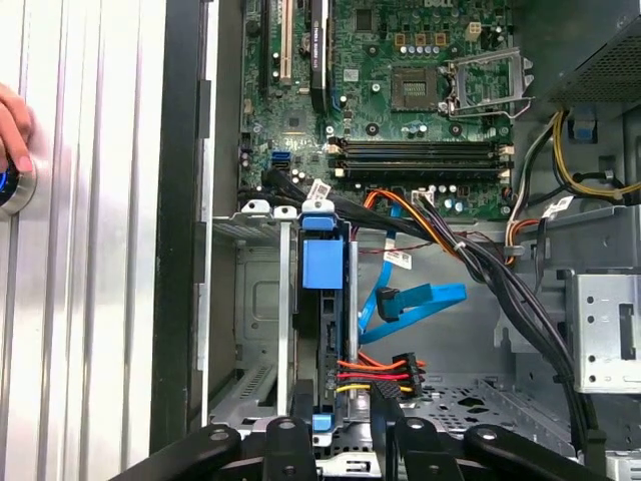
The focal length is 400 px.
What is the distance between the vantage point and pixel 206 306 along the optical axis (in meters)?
0.206

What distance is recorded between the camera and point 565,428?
0.256m

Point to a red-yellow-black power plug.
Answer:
(386, 372)

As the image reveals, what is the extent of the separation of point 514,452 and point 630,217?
0.177 m

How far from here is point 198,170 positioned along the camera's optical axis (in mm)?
208

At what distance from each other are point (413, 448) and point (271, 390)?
210 mm

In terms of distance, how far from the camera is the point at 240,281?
37.3 cm

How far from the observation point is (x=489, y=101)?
1.130ft

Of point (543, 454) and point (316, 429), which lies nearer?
point (543, 454)

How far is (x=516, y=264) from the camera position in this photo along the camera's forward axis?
1.135 ft

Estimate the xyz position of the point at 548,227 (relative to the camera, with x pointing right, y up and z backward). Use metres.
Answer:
(0.170, 0.013, -0.291)

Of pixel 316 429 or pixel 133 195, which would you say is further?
pixel 133 195

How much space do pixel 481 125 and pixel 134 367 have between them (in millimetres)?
396

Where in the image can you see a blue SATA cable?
(416, 306)

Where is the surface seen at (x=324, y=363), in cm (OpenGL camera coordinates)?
(0.3, -6.4, -21.4)

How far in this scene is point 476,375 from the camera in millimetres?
362

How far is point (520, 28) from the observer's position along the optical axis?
35.7 cm

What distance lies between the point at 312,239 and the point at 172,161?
8.4 cm

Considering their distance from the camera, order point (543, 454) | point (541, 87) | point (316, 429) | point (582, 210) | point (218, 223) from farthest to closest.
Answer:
point (582, 210), point (541, 87), point (218, 223), point (316, 429), point (543, 454)
